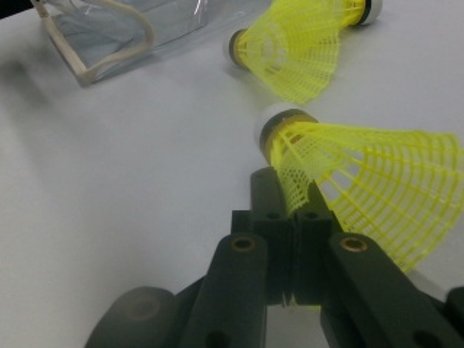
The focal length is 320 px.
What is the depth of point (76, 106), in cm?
24.2
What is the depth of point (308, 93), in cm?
20.5
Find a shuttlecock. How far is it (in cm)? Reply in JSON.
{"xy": [370, 183], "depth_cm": 13.8}
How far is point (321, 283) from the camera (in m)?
0.077
